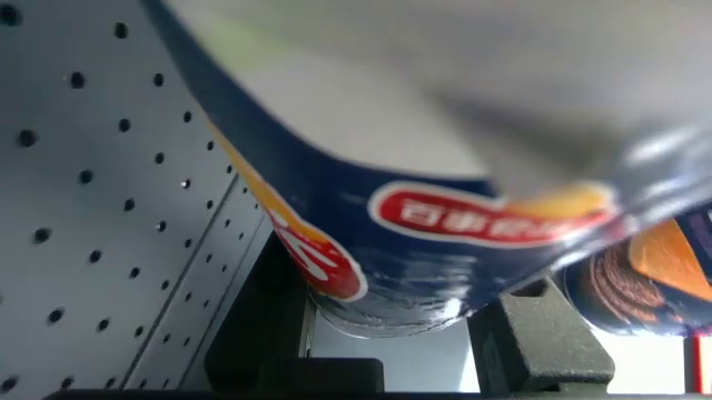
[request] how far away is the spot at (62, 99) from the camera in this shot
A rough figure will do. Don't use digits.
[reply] Twelve centimetres.
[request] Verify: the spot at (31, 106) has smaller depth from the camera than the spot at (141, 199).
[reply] Yes.
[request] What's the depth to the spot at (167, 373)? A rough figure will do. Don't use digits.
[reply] Twenty centimetres.
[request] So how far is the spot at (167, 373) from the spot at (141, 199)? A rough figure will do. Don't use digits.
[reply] Eleven centimetres.
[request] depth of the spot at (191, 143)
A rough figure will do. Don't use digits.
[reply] Eighteen centimetres.
